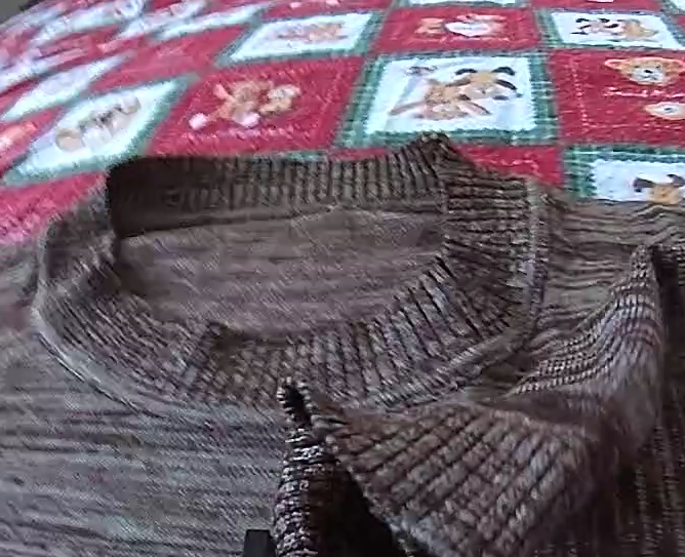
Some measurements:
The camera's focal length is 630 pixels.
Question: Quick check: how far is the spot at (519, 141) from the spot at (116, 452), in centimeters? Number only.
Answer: 19

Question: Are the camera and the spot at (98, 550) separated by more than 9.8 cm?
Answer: yes

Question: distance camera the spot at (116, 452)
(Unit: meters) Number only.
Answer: 0.15

